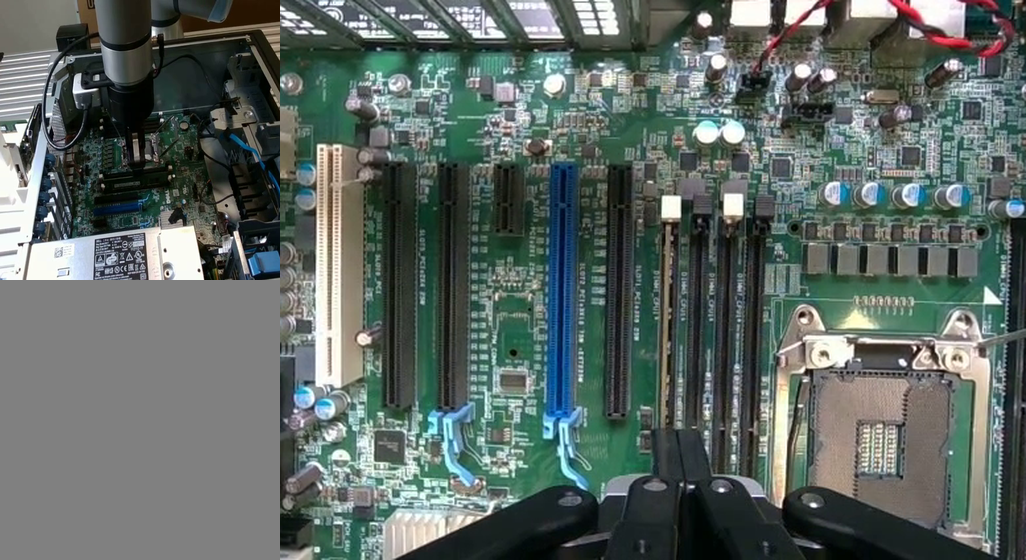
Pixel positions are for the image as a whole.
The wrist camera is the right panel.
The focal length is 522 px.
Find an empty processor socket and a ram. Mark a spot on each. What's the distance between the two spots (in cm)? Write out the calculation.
Empty processor socket: at (883, 434), depth ≈ 18.9 cm
Ram: at (670, 321), depth ≈ 18.8 cm
Offset across the image ≈ 8.9 cm
Depth offset = 18.9 - 18.8 = 0.1 cm
Total distance = sqrt(offset across the image^2 + depth offset^2) = sqrt(8.9^2 + 0.1^2) = 8.9 cm
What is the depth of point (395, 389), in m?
0.188
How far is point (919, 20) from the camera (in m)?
0.089
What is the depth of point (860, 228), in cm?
18.8
